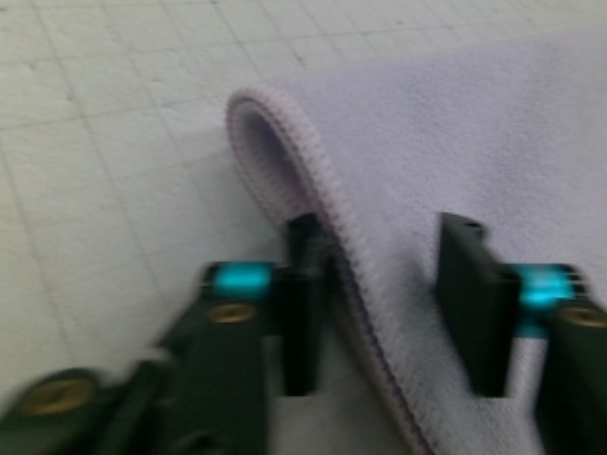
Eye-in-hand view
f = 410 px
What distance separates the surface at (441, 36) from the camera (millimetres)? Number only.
202
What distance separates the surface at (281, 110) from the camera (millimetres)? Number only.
88
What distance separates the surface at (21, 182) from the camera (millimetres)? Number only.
107
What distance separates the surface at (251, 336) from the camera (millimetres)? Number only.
62
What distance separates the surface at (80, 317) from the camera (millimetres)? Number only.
94
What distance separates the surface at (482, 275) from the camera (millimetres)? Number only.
72
